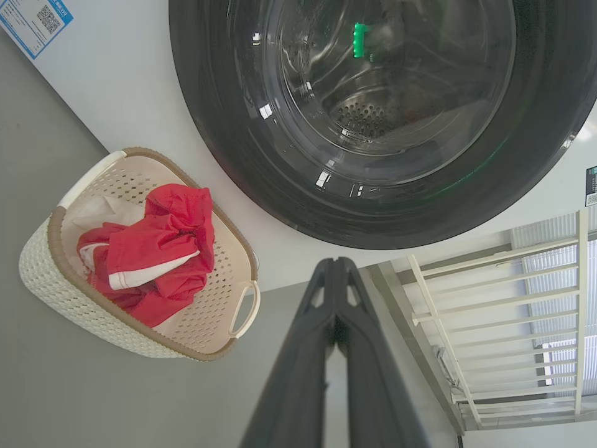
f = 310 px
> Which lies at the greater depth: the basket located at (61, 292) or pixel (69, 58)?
Pixel (69, 58)
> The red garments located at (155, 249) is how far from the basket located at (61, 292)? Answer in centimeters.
10.1 cm
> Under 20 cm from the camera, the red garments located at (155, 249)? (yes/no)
No
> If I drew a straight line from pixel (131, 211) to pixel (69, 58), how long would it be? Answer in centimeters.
22.5 cm
